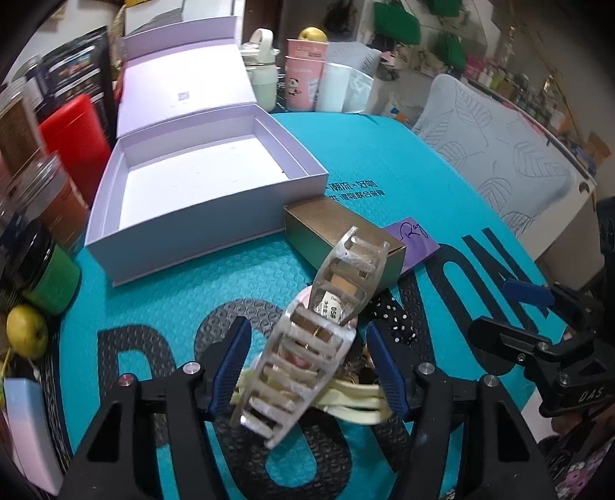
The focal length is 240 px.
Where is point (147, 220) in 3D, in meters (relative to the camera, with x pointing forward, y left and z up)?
(0.145, 0.118, 0.030)

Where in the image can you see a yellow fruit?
(27, 331)

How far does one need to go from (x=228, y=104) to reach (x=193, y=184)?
0.15m

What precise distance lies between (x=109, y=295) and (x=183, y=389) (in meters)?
0.17

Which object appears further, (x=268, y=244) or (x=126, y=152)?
(x=126, y=152)

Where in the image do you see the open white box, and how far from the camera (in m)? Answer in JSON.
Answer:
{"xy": [208, 227], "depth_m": 0.181}

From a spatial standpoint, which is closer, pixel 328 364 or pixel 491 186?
pixel 328 364

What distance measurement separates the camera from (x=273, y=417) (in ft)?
0.32

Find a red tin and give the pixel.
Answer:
(77, 139)

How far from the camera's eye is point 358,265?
115 millimetres

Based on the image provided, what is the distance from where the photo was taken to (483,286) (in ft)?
0.73

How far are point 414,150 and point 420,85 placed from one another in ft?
6.83

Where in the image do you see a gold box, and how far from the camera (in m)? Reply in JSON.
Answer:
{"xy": [327, 227], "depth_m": 0.174}

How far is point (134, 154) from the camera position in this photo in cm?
25.8

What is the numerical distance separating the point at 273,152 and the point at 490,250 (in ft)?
1.11

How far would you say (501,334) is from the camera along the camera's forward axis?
0.09 m

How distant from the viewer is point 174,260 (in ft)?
0.61

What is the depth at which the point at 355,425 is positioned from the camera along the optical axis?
13.4 cm

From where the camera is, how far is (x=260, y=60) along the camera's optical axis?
31.4 cm

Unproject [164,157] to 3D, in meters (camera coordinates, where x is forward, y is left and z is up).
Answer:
(0.287, 0.215, 0.156)

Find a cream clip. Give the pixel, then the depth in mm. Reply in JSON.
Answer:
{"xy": [354, 400], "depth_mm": 101}

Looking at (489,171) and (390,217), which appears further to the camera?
(489,171)
